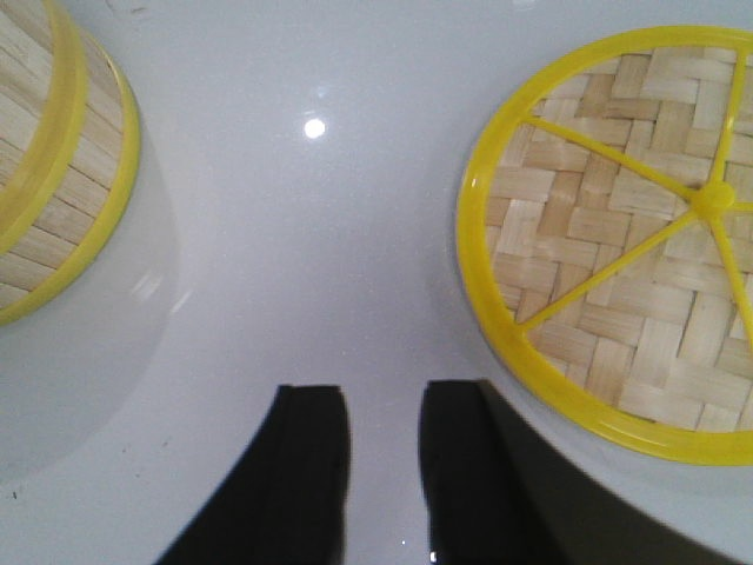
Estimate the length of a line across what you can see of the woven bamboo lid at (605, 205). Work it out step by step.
Actual size ≈ 20.4 cm
Edge pixels: (605, 40), (605, 436)
Size in pixels = 436 − 40 = 396 px
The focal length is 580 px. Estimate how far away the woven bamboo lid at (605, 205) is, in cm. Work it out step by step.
Depth = focal length × actual size ÷ size in pixels = 580 × 20.4 ÷ 396 = 29.9 cm
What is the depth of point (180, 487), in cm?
29.9
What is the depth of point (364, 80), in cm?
34.9
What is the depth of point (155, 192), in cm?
34.8
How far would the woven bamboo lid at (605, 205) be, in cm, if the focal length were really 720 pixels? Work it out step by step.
Depth = focal length × actual size ÷ size in pixels = 720 × 20.4 ÷ 396 = 37.1 cm
